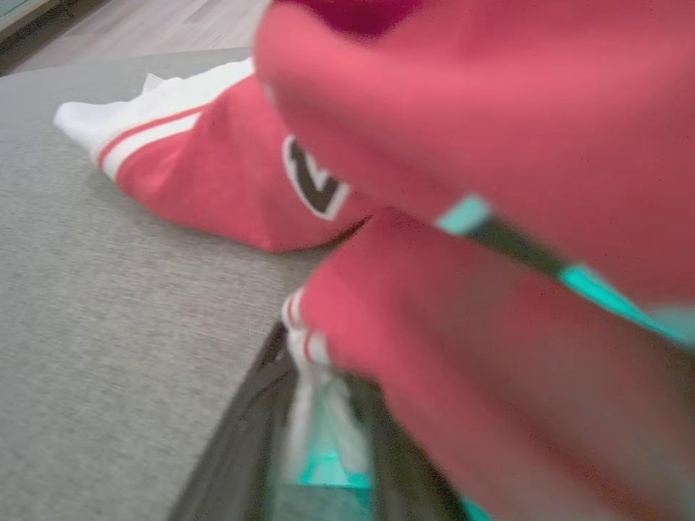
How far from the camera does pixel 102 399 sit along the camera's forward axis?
0.10 meters

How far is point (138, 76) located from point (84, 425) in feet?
0.82

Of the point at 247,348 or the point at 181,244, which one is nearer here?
the point at 247,348

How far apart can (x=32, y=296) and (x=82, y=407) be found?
0.200ft

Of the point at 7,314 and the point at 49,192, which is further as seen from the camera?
the point at 49,192

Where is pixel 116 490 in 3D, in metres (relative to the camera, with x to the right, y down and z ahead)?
(-0.062, 0.062, 0.085)

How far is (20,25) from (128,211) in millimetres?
2134

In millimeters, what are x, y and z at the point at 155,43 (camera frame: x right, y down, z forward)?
(-724, -821, 1338)

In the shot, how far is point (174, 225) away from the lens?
14.0cm

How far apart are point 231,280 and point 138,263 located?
0.04 meters

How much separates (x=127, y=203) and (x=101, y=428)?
99 millimetres

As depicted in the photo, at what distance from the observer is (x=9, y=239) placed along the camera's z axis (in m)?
0.15

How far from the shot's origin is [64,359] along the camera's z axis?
0.360ft

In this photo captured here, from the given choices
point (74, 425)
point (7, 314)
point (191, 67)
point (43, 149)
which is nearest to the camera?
point (74, 425)

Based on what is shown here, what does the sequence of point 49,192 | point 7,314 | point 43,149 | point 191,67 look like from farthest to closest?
1. point 191,67
2. point 43,149
3. point 49,192
4. point 7,314

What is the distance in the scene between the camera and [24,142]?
8.58 inches

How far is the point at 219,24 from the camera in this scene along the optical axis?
4.402ft

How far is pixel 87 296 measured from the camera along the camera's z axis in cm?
12.4

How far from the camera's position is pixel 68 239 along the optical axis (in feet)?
0.48

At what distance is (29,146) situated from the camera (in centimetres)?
21.1

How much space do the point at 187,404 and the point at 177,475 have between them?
0.02 m

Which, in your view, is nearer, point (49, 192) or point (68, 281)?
point (68, 281)

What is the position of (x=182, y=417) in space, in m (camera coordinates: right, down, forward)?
(-0.047, 0.044, 0.094)
